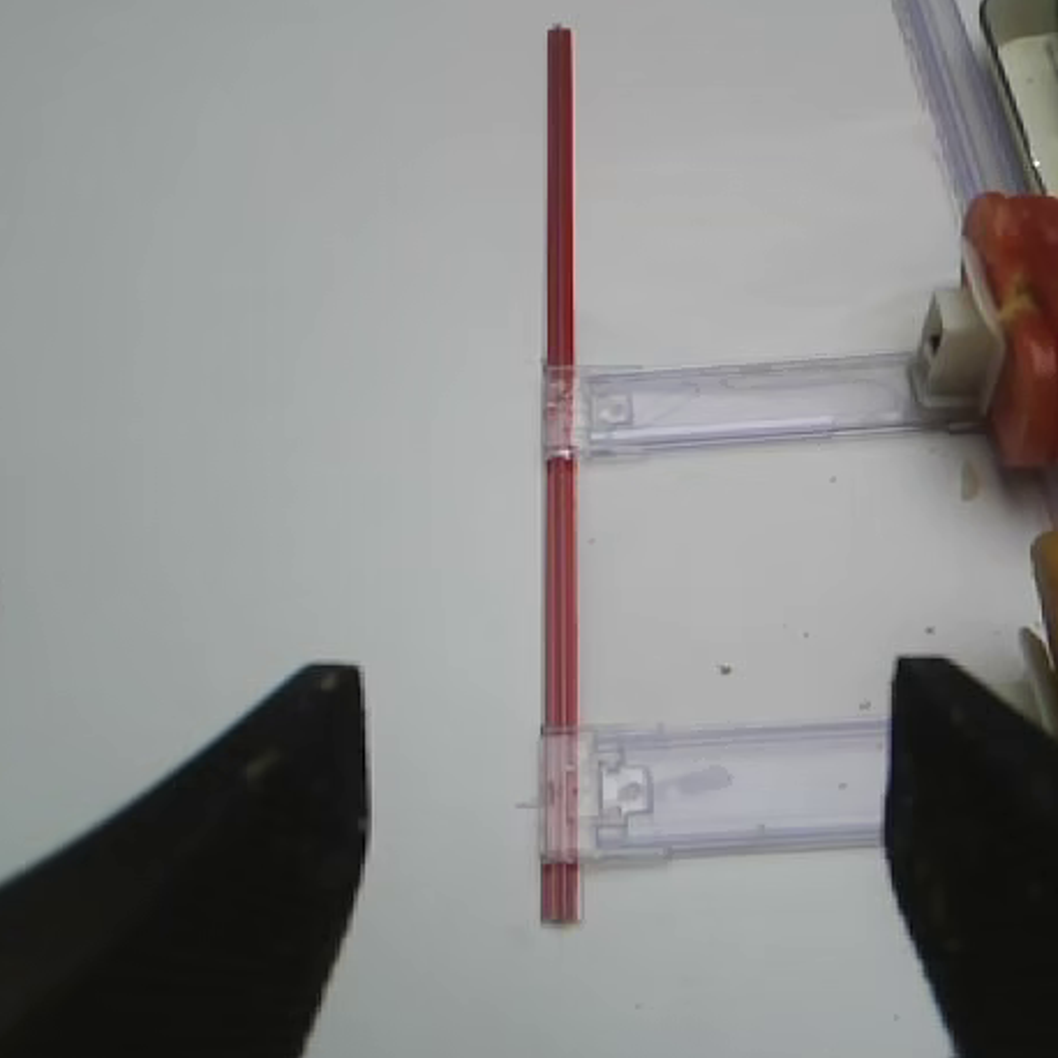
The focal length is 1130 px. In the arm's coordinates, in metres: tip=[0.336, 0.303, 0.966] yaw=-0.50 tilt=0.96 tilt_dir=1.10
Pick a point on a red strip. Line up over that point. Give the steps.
Red strip: at (553, 437)
Where the gripper would land: (650, 1031)
Offset right in the image ≈ -0.031 m
Offset up in the image ≈ 0.192 m
Image right, in the arm's axes = (cos(yaw), sin(yaw)) = (cos(-0.50), sin(-0.50)) = (0.878, -0.479)
Image up, in the arm's axes = (-sin(yaw), cos(yaw)) = (0.479, 0.878)
Move = offset right × image right + offset up × image up = -0.031 × (0.878, -0.479) + 0.192 × (0.479, 0.878) = (0.065, 0.183) m
Target = tip + move = (0.336, 0.303) + (0.065, 0.183) = (0.401, 0.486) m
Distance to move = √(0.065² + 0.183²) = 0.194 m
Lined up before the move (within 0.02 m)? 0.194 ≥ 0.02, so no
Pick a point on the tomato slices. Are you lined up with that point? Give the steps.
Tomato slices: at (1045, 326)
Where the gripper would land: (650, 1031)
Offset right in the image ≈ 0.122 m
Offset up in the image ≈ 0.179 m
Image right, in the arm's axes = (cos(yaw), sin(yaw)) = (cos(-0.50), sin(-0.50)) = (0.878, -0.479)
Image up, in the arm's axes = (-sin(yaw), cos(yaw)) = (0.479, 0.878)
Move = offset right × image right + offset up × image up = 0.122 × (0.878, -0.479) + 0.179 × (0.479, 0.878) = (0.193, 0.099) m
Target = tip + move = (0.336, 0.303) + (0.193, 0.099) = (0.529, 0.402) m
Distance to move = √(0.193² + 0.099²) = 0.217 m
Lined up (within 0.02 m)? 0.217 ≥ 0.02, so no
